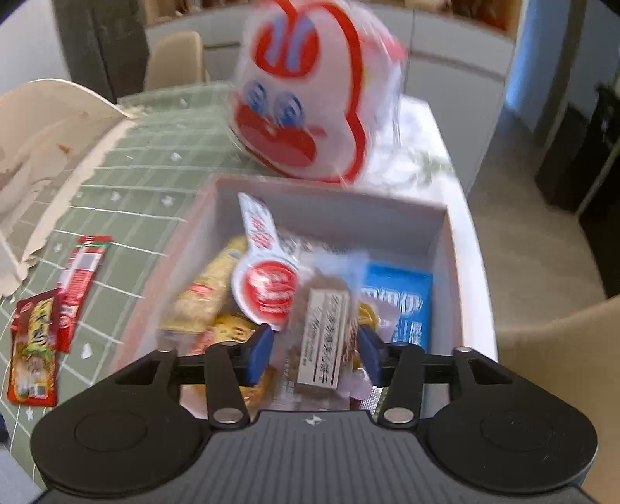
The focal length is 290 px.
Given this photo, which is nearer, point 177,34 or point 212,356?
point 212,356

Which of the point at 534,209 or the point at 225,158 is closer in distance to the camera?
the point at 225,158

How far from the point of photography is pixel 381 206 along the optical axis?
0.22 meters

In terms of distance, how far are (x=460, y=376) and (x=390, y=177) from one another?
0.968ft

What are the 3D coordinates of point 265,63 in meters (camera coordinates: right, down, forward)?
(-0.049, -0.197, 0.235)

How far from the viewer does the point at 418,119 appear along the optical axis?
0.41 meters

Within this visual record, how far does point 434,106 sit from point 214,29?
3.421 feet

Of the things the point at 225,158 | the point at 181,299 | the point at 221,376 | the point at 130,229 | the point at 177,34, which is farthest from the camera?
the point at 177,34

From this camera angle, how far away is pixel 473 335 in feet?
0.67

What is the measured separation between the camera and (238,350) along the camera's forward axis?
0.09 metres

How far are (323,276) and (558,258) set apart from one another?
71.50 inches

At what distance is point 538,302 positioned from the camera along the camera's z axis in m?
1.11

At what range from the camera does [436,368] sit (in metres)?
0.08

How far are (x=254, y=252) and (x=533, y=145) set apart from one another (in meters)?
3.04

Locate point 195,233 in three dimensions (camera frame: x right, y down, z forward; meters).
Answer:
(-0.093, -0.022, 0.213)

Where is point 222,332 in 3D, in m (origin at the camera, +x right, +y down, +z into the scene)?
(-0.059, 0.045, 0.174)

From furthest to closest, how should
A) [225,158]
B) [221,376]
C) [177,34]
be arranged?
[177,34], [225,158], [221,376]

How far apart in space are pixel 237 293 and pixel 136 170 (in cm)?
32.1

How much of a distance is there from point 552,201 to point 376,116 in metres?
2.08

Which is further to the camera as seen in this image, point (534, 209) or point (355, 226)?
point (534, 209)

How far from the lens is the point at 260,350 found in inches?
3.94

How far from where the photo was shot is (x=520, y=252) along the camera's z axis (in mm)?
1284

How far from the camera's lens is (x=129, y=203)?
1.027ft
